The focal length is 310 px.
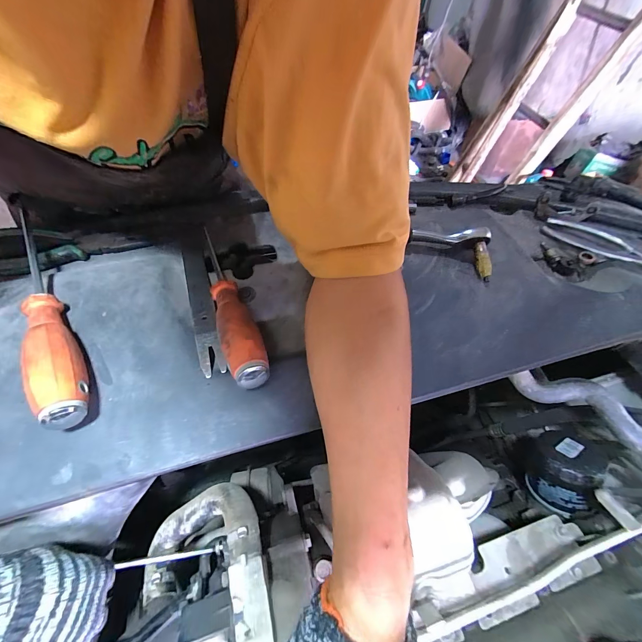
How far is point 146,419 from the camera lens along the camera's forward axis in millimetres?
229

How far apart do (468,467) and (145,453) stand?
35.4 centimetres

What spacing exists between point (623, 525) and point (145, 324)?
48.2 centimetres

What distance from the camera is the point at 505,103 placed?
143.8 cm

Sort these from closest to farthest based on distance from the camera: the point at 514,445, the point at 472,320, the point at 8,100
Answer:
the point at 8,100
the point at 472,320
the point at 514,445

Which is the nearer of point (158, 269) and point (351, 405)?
point (351, 405)

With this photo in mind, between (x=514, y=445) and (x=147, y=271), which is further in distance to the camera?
(x=514, y=445)

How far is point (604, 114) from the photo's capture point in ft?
5.35

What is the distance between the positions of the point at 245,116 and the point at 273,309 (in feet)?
0.55

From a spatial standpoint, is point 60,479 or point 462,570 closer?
point 60,479

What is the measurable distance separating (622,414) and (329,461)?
0.38 metres

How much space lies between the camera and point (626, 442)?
1.185 ft

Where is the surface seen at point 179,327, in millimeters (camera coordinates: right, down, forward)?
(-124, 6, 271)

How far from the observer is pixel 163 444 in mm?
221

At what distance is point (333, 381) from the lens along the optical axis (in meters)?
0.21

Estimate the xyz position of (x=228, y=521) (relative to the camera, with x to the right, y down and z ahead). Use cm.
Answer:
(-7.9, 17.1, 26.6)

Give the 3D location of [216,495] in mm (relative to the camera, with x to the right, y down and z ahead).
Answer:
(-96, 160, 285)

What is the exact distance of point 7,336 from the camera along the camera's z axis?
25.8cm

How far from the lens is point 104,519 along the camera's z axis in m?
0.27

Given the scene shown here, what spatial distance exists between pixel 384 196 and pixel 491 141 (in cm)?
174.7

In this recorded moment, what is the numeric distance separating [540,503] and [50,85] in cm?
61.3

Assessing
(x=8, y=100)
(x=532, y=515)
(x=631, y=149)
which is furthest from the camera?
(x=631, y=149)

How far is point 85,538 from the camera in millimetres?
271
